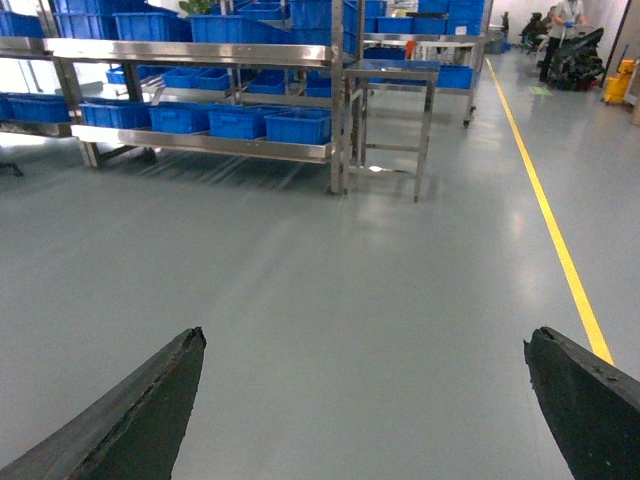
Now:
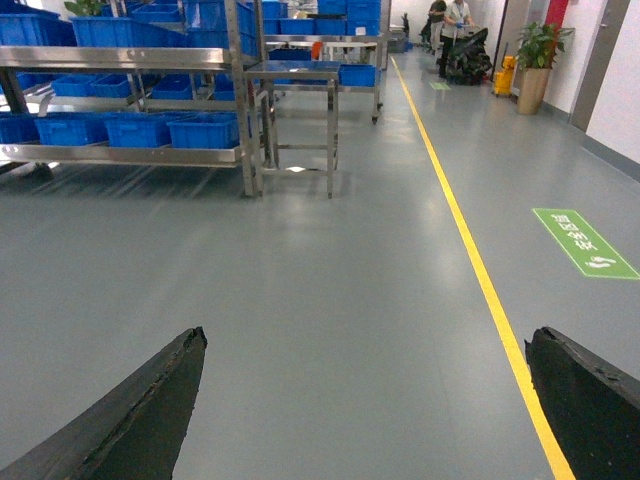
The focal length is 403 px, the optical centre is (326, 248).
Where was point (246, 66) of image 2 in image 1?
[345, 64]
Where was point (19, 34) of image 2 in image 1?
[146, 30]
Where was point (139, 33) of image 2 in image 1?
[248, 30]
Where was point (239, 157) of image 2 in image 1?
[329, 154]
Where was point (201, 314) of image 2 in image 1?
[283, 305]
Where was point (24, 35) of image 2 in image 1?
[150, 31]
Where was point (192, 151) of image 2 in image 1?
[285, 145]
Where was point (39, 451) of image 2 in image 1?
on the gripper
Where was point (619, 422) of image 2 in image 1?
on the gripper
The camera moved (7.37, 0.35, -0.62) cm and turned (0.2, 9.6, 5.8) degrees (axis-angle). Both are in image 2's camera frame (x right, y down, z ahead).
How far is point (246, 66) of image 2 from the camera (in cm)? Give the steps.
In image 1: (345, 64)
Lens distortion: small
Without the rotation = (345, 64) rotated by (-0.2, -9.6, -5.8) degrees = (258, 66)
Disparity in x = 258 - 246 = 12 px
Pixels from centre = 258 - 326 = -68 px
Depth = (focal length × move right - pixels from centre × move ahead) / disparity = (403 × 7.37 - (-68) × (-0.62)) / 12 = (2970.11 - 42.16) / 12 = 2927.95 / 12 = 244.0 cm
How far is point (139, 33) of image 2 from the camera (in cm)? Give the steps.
In image 1: (248, 30)
Lens distortion: small
Without the rotation = (248, 30) rotated by (-0.2, -9.6, -5.8) degrees = (152, 33)
Disparity in x = 152 - 139 = 13 px
Pixels from centre = 152 - 326 = -174 px
Depth = (focal length × move right - pixels from centre × move ahead) / disparity = (403 × 7.37 - (-174) × (-0.62)) / 13 = (2970.11 - 107.88) / 13 = 2862.23 / 13 = 220.2 cm
